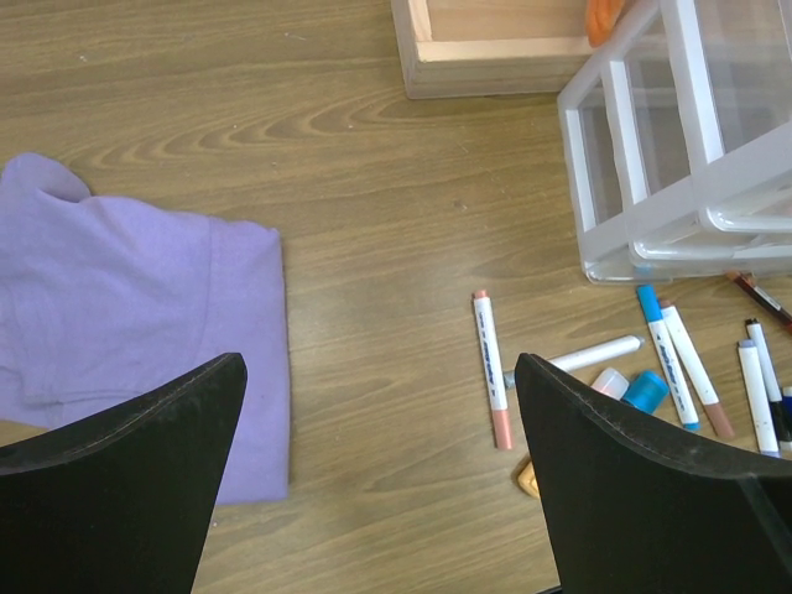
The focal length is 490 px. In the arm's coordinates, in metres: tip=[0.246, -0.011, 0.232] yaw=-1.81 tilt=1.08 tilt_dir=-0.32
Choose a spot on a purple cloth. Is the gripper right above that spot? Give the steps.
Purple cloth: at (125, 291)
Where the gripper would land: (346, 385)
Error right in the picture ≈ -0.146 m
Error up in the picture ≈ 0.059 m
Picture right, in the arm's axes = (cos(yaw), sin(yaw)) = (cos(-1.81), sin(-1.81)) = (-0.237, -0.972)
Picture up, in the arm's axes = (-sin(yaw), cos(yaw)) = (0.972, -0.237)
Move = error right × picture right + error up × picture up = -0.146 × (-0.237, -0.972) + 0.059 × (0.972, -0.237) = (0.092, 0.128) m
Target = tip + move = (0.246, -0.011) + (0.092, 0.128) = (0.338, 0.117) m
Distance to move = √(0.092² + 0.128²) = 0.158 m
Lined up (within 0.02 m)? 0.158 ≥ 0.02, so no
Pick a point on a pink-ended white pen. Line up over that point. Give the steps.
Pink-ended white pen: at (485, 321)
Where the gripper would land: (346, 385)
Error right in the picture ≈ 0.105 m
Error up in the picture ≈ 0.049 m
Picture right, in the arm's axes = (cos(yaw), sin(yaw)) = (cos(-1.81), sin(-1.81)) = (-0.237, -0.972)
Picture up, in the arm's axes = (-sin(yaw), cos(yaw)) = (0.972, -0.237)
Move = error right × picture right + error up × picture up = 0.105 × (-0.237, -0.972) + 0.049 × (0.972, -0.237) = (0.023, -0.114) m
Target = tip + move = (0.246, -0.011) + (0.023, -0.114) = (0.269, -0.125) m
Distance to move = √(0.023² + (-0.114)²) = 0.116 m
Already lined up (within 0.02 m)? 0.116 ≥ 0.02, so no
